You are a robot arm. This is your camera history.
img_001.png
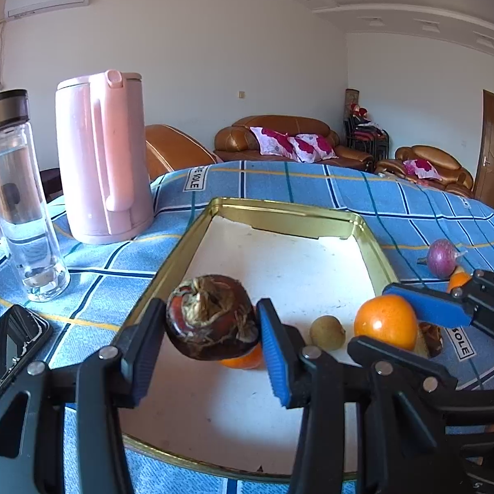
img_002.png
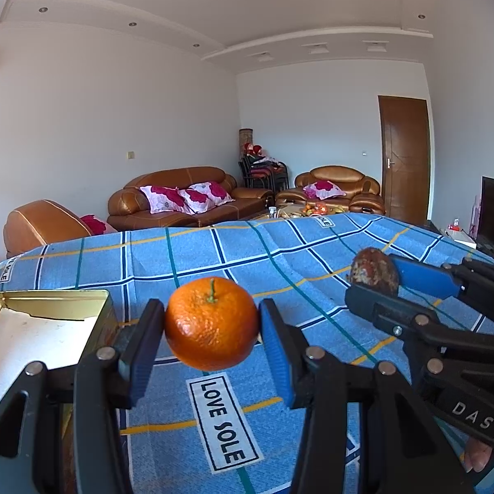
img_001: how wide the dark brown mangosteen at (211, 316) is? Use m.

Approx. 0.039 meters.

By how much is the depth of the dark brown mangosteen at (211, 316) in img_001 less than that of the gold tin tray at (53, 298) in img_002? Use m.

0.167 meters.

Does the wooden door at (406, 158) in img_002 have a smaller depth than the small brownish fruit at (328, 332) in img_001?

No.

